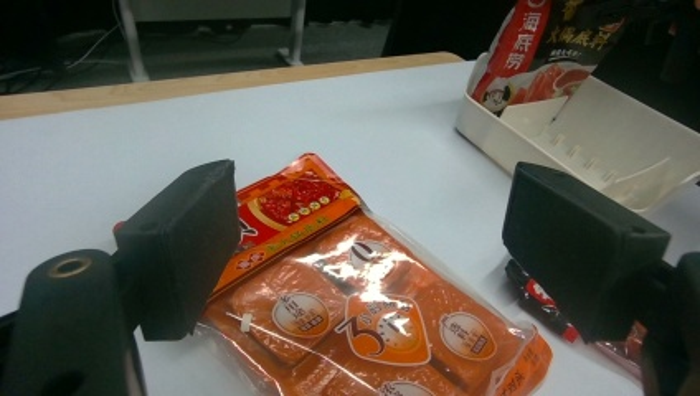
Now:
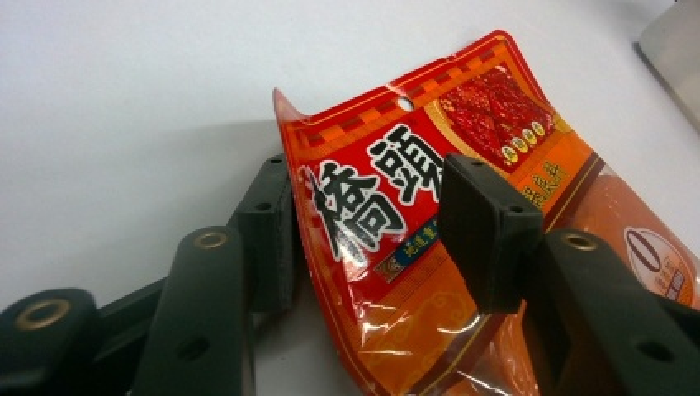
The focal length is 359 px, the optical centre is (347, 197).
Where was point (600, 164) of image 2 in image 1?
[357, 211]
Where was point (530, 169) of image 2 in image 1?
[305, 222]
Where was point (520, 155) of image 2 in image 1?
[301, 216]
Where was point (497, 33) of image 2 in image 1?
[307, 154]
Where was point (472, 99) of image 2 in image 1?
[280, 194]
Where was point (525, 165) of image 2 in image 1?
[302, 221]
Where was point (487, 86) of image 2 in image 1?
[295, 184]
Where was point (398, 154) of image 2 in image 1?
hidden
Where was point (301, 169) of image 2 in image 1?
hidden
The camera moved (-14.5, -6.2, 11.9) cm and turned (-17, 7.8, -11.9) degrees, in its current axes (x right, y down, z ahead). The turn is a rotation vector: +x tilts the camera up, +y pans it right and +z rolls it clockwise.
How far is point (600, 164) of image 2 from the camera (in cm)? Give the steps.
In image 1: (357, 211)
Lens distortion: small
Corrected for the turn = (357, 211) rotated by (17, -7.8, 11.9) degrees = (316, 99)
Disparity in x = 316 − 600 = -284 px
Pixels from centre = 316 − 347 = -31 px
Depth = (focal length × move right − pixels from centre × move ahead) / disparity = (359 × (-14.5) − (-31) × 11.9) / (-284) = (-5205.5 − (-368.9)) / (-284) = -4836.6 / (-284) = 17.0 cm
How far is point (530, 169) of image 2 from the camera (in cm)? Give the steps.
In image 1: (305, 222)
Lens distortion: small
Corrected for the turn = (305, 222) rotated by (17, -7.8, 11.9) degrees = (259, 99)
Disparity in x = 259 − 530 = -271 px
Pixels from centre = 259 − 347 = -88 px
Depth = (focal length × move right − pixels from centre × move ahead) / disparity = (359 × (-14.5) − (-88) × 11.9) / (-271) = (-5205.5 − (-1047.2)) / (-271) = -4158.3 / (-271) = 15.3 cm
